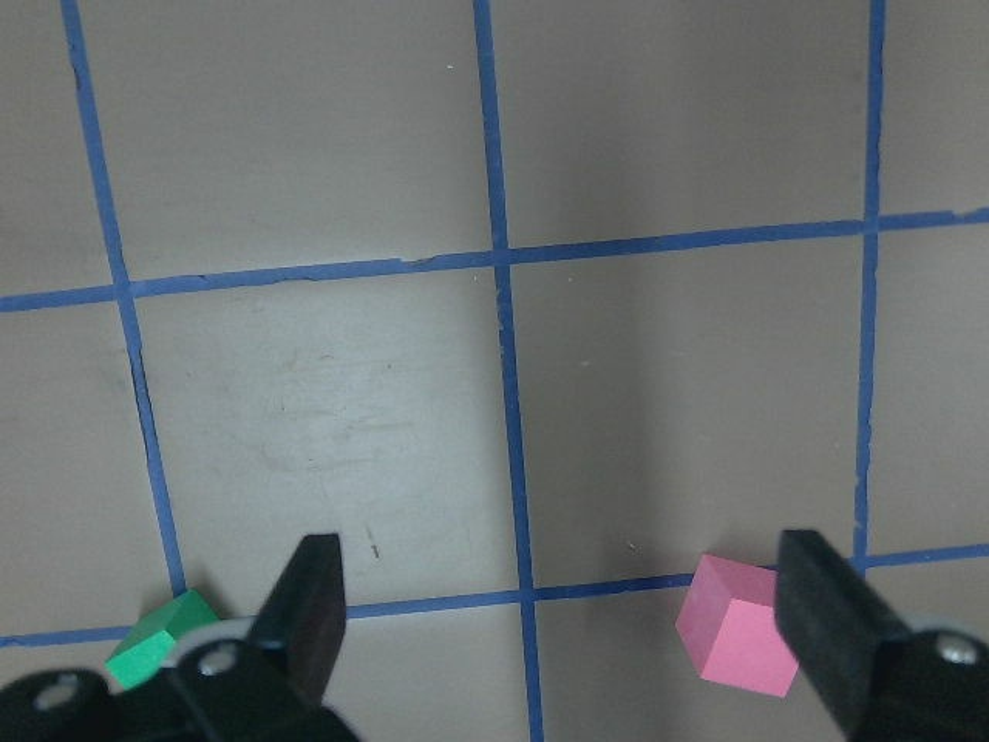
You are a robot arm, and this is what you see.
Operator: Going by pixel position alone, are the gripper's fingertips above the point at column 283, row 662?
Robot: Yes.
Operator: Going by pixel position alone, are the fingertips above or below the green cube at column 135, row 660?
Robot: In the photo, the fingertips are above the green cube at column 135, row 660.
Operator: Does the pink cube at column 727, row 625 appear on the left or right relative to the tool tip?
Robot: The pink cube at column 727, row 625? right.
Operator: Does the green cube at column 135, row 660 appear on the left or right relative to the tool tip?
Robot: The green cube at column 135, row 660? left.
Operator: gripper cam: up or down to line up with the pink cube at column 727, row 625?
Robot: Down.
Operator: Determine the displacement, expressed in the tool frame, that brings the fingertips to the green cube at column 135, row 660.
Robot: Move 0.253 m to the left, 0.204 m down and 0.255 m forward.
